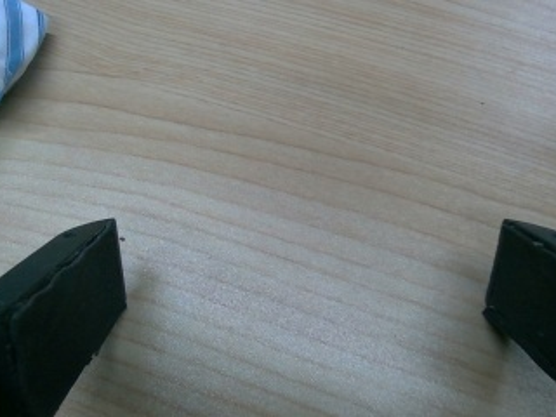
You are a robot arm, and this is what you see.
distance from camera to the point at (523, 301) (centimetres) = 7.1
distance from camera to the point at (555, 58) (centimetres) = 13.5
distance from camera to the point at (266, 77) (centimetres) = 12.9
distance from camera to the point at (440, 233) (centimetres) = 10.4
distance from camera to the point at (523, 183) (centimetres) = 11.2
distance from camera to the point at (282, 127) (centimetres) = 12.0
